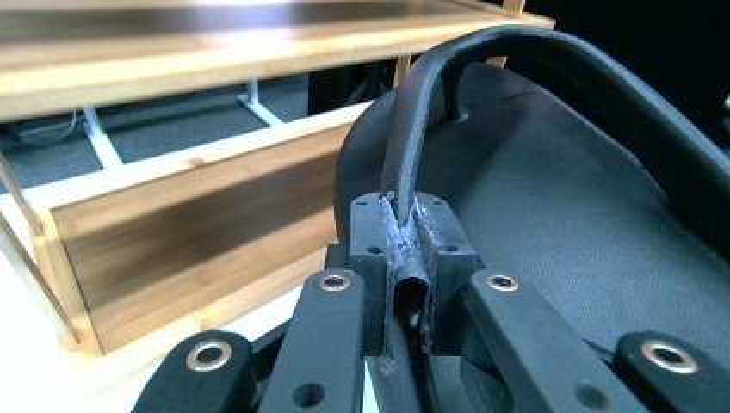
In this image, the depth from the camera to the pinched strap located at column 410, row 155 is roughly 4.7 inches.
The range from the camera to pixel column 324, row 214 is 15.3 inches.
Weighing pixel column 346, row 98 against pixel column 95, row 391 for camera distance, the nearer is pixel column 95, row 391.
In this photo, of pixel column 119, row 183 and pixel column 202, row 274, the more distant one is pixel column 119, row 183.
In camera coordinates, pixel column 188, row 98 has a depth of 83.1 inches.
